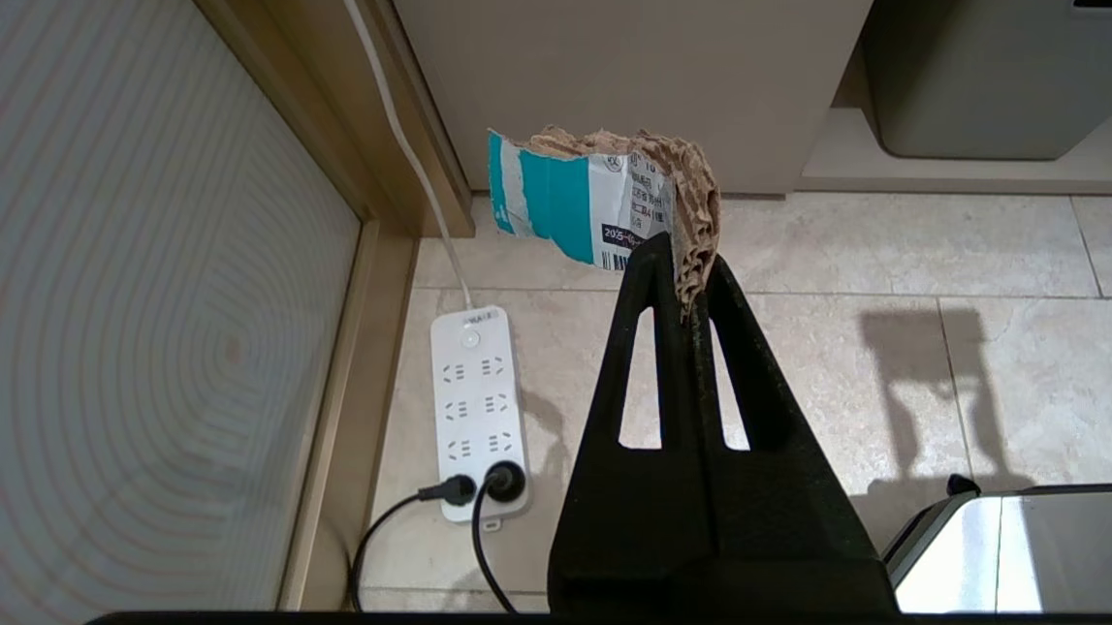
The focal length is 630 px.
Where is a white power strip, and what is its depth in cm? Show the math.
Location: (480, 434)
Edge pixels: (463, 311), (490, 519)
Size in the image = sqrt((490 - 463)^2 + (519 - 311)^2) = 210 px
Real size ≈ 23.0 cm
Depth = focal length * real size / size in the image = 630 * 23.0 / 210 = 69.0 cm
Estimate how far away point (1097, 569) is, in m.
0.408
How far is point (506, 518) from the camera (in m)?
0.666
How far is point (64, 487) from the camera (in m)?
0.335
